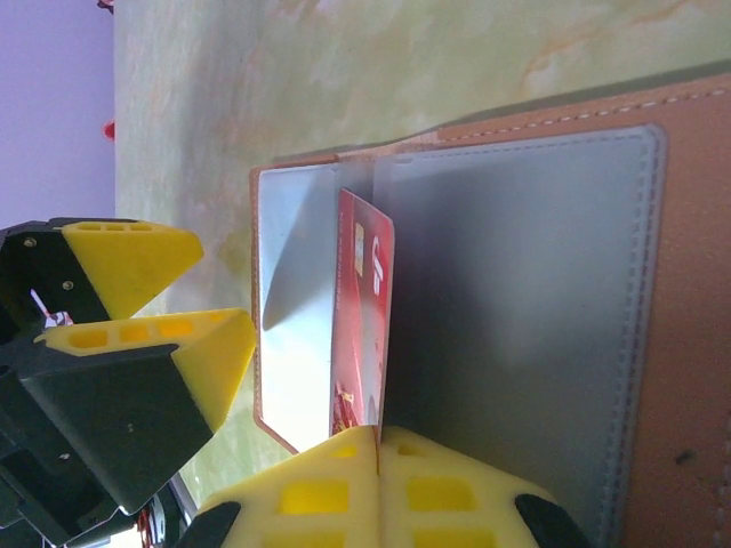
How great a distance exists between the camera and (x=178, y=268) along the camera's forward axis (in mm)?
239

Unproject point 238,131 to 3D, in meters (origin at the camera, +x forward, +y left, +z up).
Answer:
(0.209, 0.062, 0.067)

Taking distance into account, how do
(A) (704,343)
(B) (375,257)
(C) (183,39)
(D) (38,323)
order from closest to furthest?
(A) (704,343), (B) (375,257), (D) (38,323), (C) (183,39)

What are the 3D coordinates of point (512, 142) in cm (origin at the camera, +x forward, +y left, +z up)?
(8.7, -2.8, 2.6)

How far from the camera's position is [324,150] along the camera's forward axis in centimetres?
14.5

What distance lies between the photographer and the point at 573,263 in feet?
0.255

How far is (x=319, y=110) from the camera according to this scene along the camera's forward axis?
14.8 cm

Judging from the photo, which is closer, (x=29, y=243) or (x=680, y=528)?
(x=680, y=528)

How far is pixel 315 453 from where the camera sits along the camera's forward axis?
0.257 ft

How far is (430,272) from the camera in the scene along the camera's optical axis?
106 millimetres

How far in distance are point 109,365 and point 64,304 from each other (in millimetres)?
130

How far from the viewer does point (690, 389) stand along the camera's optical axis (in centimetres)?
6.3

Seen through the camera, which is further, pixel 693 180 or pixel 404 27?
pixel 404 27

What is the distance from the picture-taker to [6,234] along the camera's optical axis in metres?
0.203

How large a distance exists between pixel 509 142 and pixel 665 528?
0.070m

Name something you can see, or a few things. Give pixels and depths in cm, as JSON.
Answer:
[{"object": "card holder", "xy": [680, 263], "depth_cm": 6.4}, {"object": "red credit card", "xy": [363, 308], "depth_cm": 11.0}]

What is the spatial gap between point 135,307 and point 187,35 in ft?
0.570
